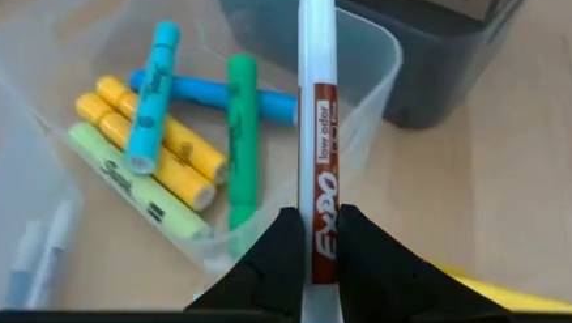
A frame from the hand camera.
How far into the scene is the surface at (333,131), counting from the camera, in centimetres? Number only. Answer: 10.3
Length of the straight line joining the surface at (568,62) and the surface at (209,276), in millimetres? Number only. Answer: 287
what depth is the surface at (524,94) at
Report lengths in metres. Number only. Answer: 0.286
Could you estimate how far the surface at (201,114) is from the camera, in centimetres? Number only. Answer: 28.6
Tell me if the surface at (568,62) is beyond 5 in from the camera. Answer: yes
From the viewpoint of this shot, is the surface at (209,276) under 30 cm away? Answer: yes
